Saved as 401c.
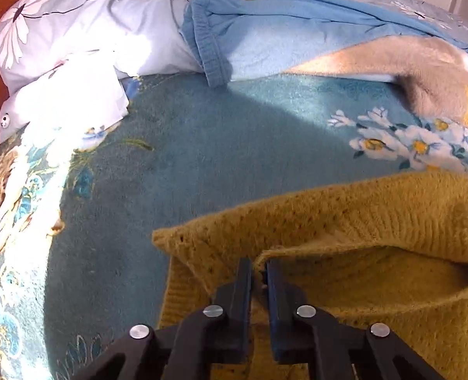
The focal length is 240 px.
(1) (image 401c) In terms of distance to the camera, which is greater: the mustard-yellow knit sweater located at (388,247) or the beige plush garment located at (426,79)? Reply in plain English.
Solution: The beige plush garment, I'd say.
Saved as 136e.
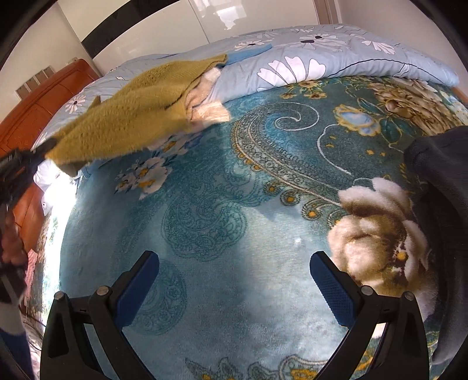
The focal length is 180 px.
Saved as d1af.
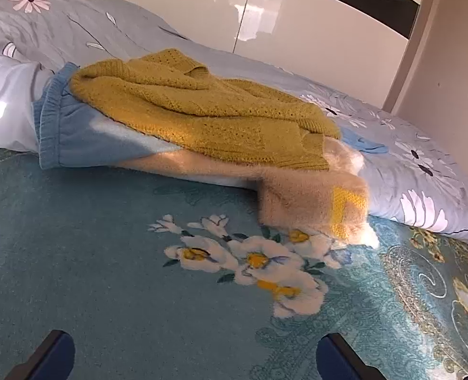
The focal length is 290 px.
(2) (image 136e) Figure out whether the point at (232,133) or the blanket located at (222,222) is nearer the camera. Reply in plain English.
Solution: The blanket located at (222,222) is closer.
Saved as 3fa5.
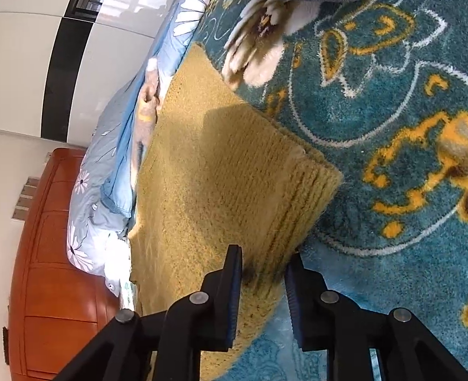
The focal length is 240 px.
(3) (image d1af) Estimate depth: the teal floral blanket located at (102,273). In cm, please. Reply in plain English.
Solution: Close to 22.8 cm.
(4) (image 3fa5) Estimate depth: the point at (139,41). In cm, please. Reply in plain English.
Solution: Looks like 146.8 cm.
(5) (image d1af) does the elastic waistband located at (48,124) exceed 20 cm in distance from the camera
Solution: yes
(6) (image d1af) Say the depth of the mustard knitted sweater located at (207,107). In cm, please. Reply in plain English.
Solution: Its depth is about 39.3 cm.
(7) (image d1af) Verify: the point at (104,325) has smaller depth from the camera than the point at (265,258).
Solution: yes
